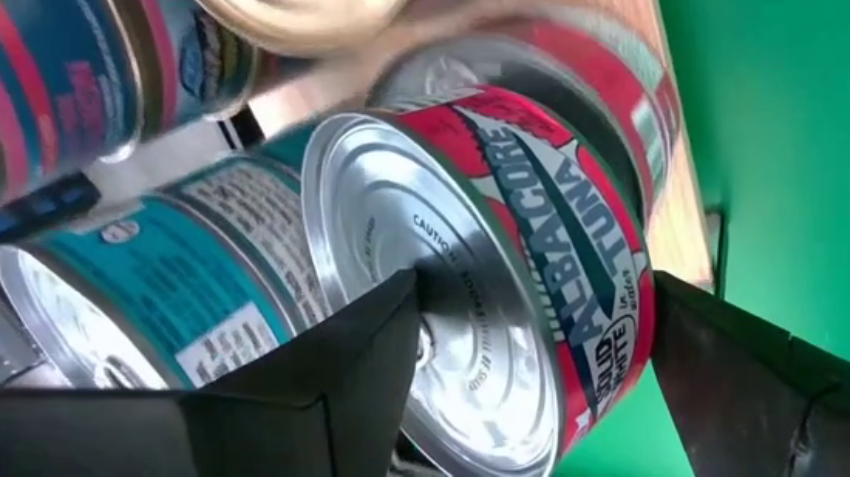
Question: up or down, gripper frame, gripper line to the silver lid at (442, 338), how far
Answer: 7 millimeters down

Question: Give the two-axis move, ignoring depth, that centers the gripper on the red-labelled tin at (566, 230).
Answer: 3 millimeters right, 21 millimeters up

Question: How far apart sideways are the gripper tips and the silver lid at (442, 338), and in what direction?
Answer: 20 millimeters left

